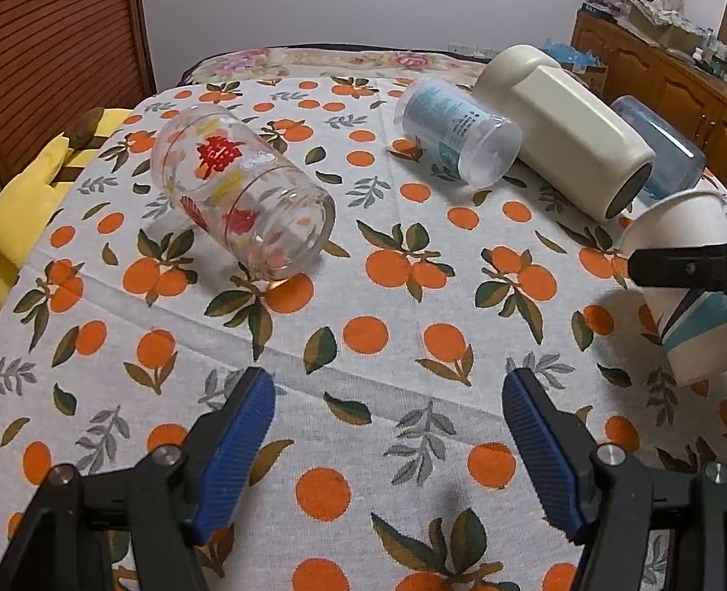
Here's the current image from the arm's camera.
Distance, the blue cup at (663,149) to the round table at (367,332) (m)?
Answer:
0.294 m
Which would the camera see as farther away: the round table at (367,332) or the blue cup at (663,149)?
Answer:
The blue cup
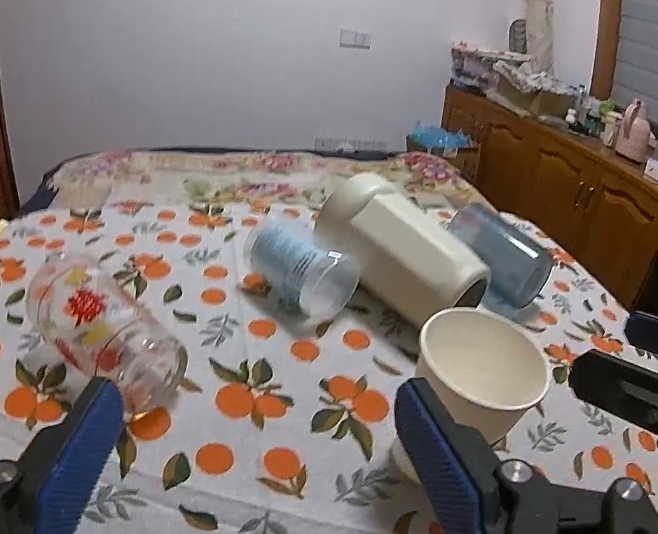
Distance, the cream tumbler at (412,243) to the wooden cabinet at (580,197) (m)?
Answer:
1.501 m
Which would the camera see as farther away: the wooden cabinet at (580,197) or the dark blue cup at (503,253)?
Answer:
The wooden cabinet
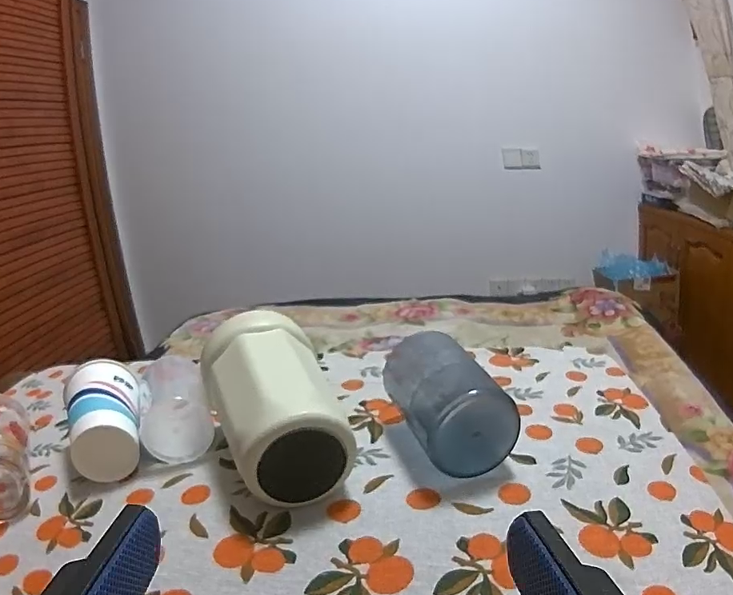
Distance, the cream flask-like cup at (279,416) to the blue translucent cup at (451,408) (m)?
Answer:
0.098 m
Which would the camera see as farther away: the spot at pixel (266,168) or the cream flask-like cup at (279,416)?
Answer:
The spot at pixel (266,168)
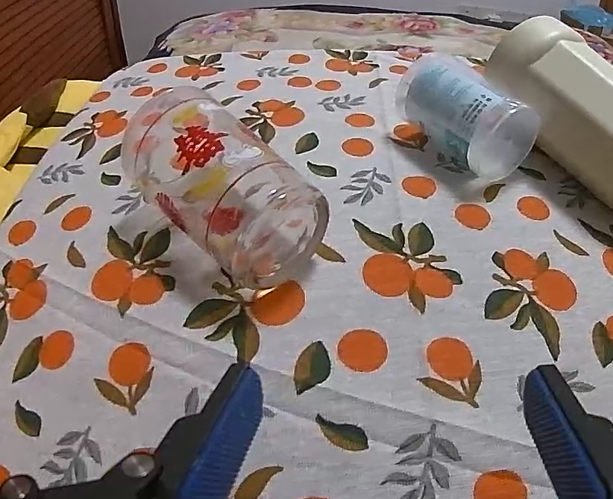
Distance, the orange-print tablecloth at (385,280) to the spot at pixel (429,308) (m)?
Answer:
0.025 m
